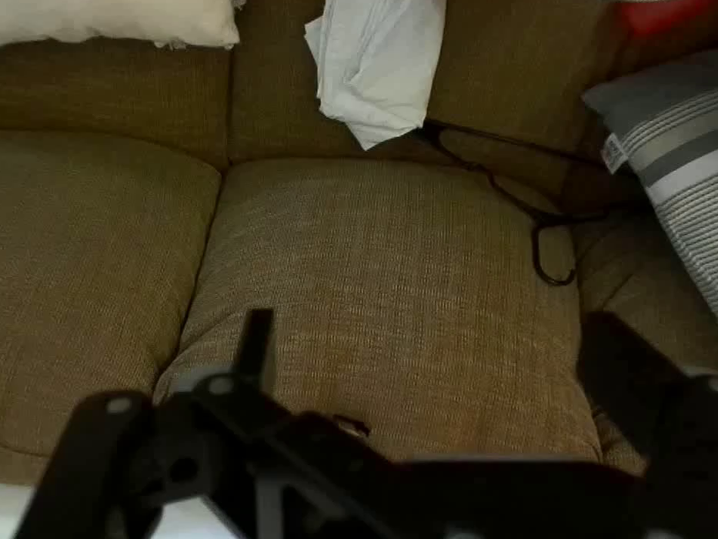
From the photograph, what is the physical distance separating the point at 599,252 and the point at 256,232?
1.565 feet

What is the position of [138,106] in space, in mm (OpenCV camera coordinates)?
(-328, -243, 820)

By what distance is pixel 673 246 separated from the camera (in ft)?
2.41

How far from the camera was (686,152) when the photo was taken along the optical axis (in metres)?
0.70

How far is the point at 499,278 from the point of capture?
0.71 metres

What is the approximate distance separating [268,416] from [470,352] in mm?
548

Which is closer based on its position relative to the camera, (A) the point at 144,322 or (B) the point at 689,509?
(B) the point at 689,509

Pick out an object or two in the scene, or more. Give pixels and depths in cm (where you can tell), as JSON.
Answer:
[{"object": "towel", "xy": [382, 68], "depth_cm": 73.8}, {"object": "black hanger", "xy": [544, 217]}]

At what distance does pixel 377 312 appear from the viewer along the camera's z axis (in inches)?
25.39

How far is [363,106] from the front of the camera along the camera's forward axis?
2.523 ft

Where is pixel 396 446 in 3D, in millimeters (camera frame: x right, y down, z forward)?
(36, 173, 553)

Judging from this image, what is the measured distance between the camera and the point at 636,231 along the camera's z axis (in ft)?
2.71

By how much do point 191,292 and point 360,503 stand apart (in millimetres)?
688

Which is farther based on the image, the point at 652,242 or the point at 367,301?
the point at 652,242

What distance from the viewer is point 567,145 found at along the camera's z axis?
842 millimetres

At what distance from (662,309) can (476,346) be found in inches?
10.26

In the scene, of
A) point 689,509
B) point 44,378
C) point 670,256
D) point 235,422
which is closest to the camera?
point 689,509

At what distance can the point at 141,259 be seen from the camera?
708 mm
